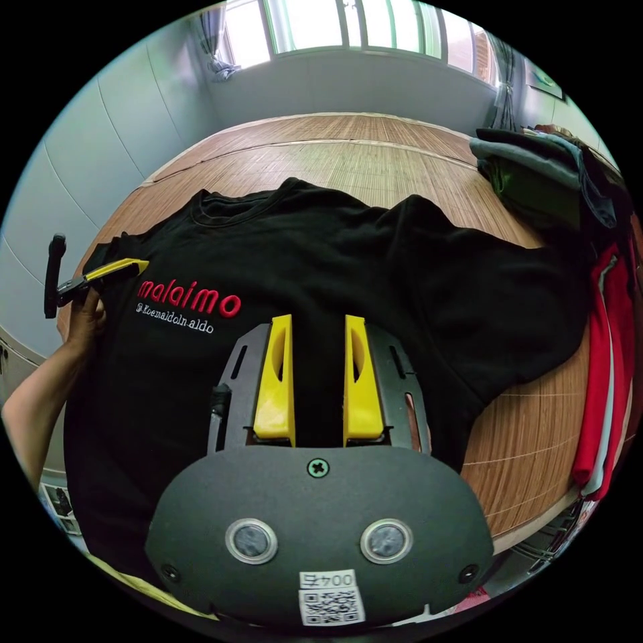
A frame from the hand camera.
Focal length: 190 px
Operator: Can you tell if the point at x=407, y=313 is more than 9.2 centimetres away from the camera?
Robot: Yes
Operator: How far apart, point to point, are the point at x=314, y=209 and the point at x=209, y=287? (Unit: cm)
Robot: Close to 19.5 centimetres.
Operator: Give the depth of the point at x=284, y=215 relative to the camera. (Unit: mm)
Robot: 264 millimetres, roughly.
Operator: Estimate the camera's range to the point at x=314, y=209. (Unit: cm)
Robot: Close to 25.9 centimetres.
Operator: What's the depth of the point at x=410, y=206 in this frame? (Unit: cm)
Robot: About 18.9 centimetres from the camera.
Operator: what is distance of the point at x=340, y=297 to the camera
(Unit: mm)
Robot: Depth: 195 millimetres.
